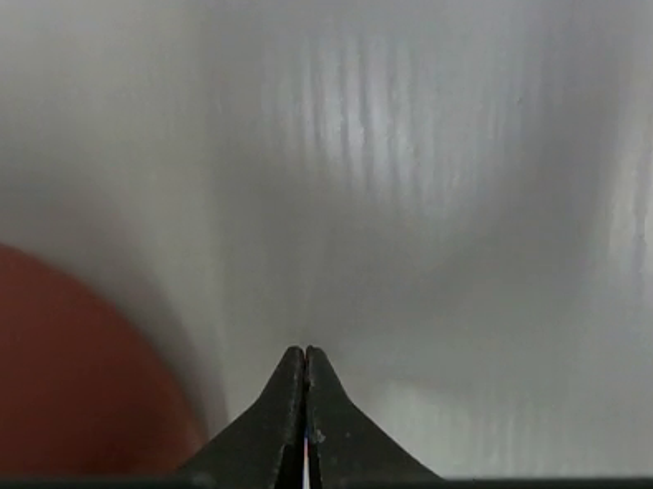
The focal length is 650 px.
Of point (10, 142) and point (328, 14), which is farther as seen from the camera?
point (10, 142)

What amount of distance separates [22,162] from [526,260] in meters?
0.126

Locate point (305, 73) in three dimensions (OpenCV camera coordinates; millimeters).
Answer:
(-4, -35, 134)

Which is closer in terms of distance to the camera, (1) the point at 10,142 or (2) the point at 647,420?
(2) the point at 647,420

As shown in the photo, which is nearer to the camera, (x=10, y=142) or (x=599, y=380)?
(x=599, y=380)

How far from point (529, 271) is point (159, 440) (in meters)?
0.087

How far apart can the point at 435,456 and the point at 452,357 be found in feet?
0.087

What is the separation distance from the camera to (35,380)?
4.75 inches

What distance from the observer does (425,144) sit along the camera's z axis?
13.0cm

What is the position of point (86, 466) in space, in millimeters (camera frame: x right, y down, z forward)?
(-45, 41, 117)

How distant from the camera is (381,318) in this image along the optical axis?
0.144 meters

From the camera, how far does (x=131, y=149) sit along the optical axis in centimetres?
15.3

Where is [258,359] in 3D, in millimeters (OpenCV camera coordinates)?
(-17, 28, 159)

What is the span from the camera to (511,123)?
0.124 m

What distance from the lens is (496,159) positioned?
0.415ft

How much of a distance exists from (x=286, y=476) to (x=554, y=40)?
0.088m

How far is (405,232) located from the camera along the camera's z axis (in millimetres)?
137

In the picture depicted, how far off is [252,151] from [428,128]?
0.128ft

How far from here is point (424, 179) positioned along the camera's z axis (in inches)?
5.21

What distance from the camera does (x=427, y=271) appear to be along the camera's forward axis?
13.8cm

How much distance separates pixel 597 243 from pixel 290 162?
0.064m
